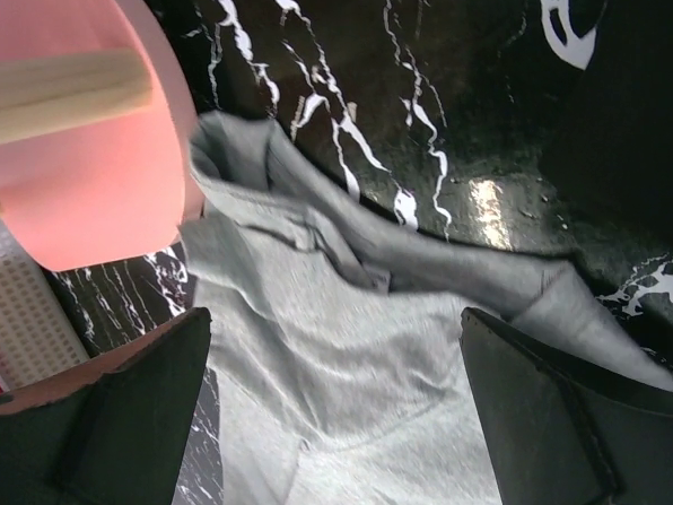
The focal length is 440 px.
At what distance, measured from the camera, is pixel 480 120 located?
0.158 metres

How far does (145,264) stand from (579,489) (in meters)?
0.369

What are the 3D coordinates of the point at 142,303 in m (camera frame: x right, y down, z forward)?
(-0.185, 0.049, 0.421)

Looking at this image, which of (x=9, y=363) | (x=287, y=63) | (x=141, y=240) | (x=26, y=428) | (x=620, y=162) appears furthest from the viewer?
(x=9, y=363)

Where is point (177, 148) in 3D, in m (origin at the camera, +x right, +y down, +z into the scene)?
(-0.082, -0.054, 0.229)

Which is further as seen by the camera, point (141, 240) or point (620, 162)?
point (141, 240)

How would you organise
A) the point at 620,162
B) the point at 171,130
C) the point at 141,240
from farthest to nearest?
the point at 141,240 → the point at 171,130 → the point at 620,162

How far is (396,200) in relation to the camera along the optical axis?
194 millimetres

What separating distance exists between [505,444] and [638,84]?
108 mm

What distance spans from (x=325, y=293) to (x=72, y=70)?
0.500ft

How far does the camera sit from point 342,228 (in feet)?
0.715

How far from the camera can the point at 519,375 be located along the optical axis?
101 mm

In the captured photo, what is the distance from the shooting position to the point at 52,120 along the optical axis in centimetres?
18.8

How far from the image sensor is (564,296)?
6.12 inches

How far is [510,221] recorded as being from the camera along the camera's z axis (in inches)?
6.59

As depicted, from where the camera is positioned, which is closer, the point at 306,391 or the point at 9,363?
the point at 306,391

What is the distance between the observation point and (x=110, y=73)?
202 millimetres

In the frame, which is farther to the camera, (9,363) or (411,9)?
(9,363)

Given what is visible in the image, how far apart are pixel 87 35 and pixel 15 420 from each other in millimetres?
236

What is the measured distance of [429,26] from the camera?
0.506ft

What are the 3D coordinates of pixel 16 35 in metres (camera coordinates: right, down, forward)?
(-0.204, -0.138, 0.280)

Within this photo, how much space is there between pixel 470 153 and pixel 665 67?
6.2 centimetres

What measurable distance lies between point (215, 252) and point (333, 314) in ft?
0.260
